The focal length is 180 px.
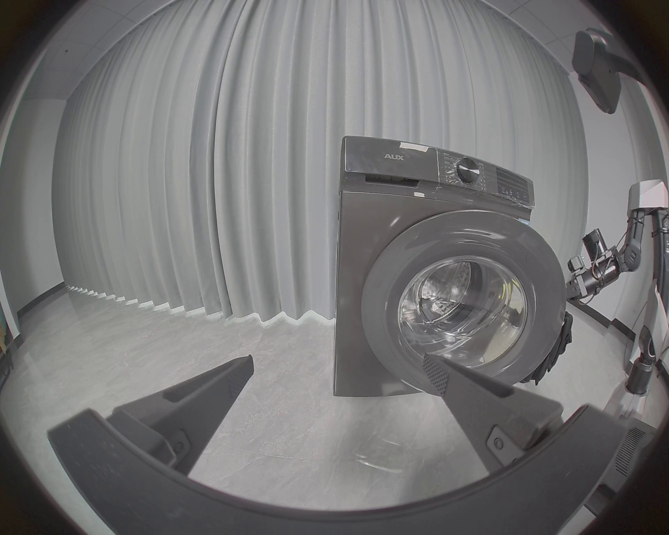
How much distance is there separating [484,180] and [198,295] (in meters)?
1.516

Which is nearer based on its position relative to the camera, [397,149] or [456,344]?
[397,149]

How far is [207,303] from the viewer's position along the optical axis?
101.0cm

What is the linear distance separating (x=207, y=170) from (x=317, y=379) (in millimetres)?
1125

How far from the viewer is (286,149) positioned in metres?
0.763

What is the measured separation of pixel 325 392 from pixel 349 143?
823 mm

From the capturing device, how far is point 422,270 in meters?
0.414

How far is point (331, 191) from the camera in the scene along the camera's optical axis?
845 millimetres

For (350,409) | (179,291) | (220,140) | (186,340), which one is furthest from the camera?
(179,291)

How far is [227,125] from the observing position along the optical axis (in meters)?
0.695

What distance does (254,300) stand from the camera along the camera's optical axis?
1042 mm

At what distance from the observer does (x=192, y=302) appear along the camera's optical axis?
1036 mm

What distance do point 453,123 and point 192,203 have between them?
1546 mm

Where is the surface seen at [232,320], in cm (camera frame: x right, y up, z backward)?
(-64.8, -34.1, -104.7)

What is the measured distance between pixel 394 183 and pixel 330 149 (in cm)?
57.5

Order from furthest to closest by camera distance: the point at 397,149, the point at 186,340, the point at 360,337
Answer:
the point at 186,340, the point at 360,337, the point at 397,149

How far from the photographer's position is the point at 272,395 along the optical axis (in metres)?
0.606

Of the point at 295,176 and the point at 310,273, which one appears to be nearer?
the point at 295,176

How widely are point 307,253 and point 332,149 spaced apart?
21.43 inches

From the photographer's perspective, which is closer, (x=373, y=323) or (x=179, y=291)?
(x=373, y=323)

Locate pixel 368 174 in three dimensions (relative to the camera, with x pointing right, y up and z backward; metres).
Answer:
(0.072, 0.194, -0.352)

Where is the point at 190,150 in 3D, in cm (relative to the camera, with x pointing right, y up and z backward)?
(-77.3, 62.4, -70.6)

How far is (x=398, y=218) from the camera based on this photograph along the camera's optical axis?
1.277 feet
